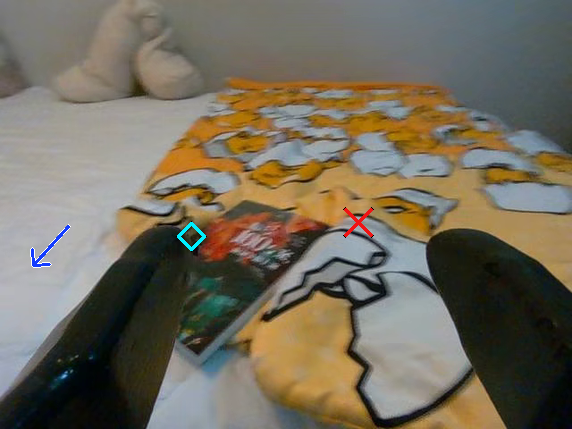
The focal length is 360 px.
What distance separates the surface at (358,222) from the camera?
Roughly 36.7cm
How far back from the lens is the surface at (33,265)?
Roughly 41.5cm
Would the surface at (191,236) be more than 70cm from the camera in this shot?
No
